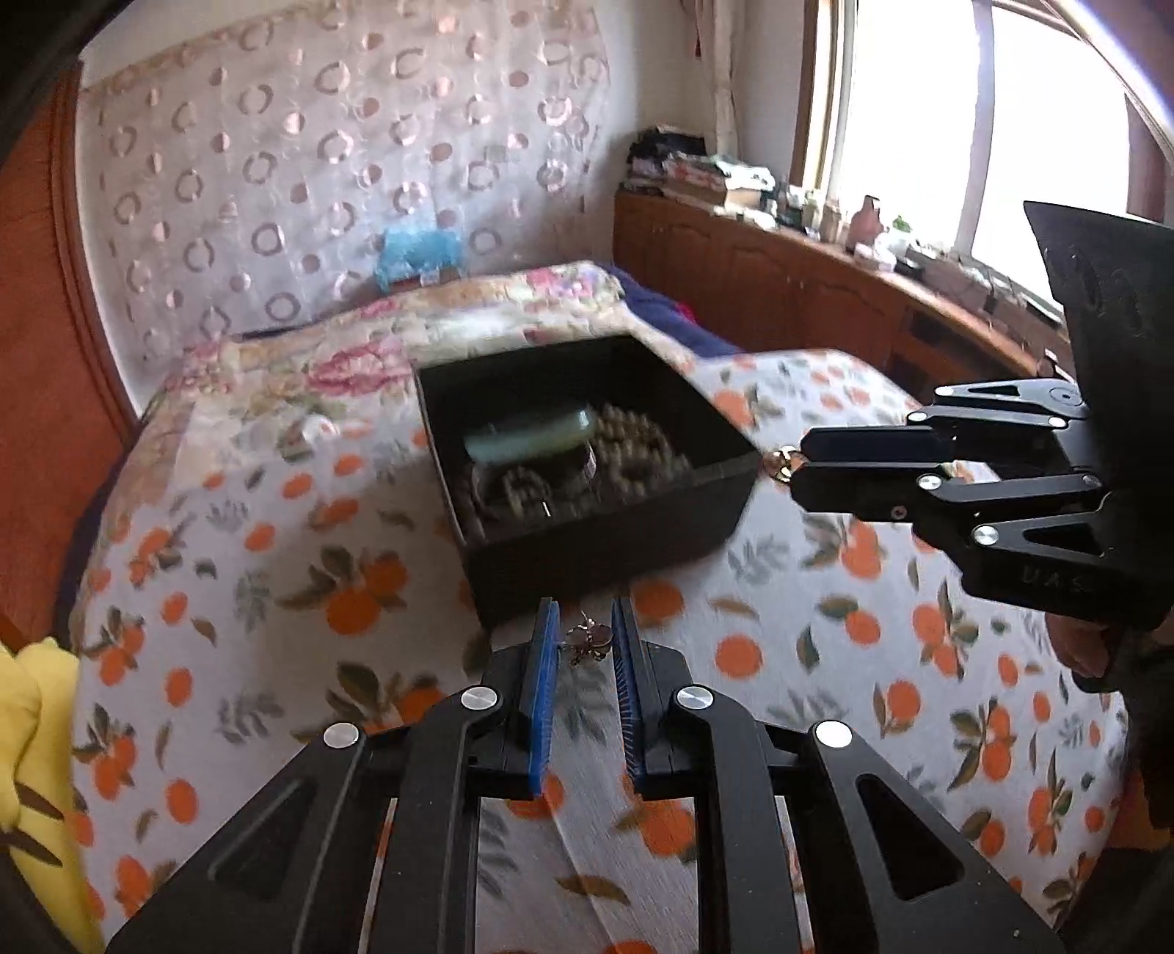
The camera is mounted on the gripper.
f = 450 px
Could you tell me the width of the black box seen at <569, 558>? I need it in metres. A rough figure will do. ~0.13 m.
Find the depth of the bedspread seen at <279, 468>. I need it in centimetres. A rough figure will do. ~24 cm.
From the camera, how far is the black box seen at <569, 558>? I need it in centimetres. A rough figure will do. ~16 cm.
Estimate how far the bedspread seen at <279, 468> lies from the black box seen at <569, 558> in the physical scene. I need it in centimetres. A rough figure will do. ~20 cm.
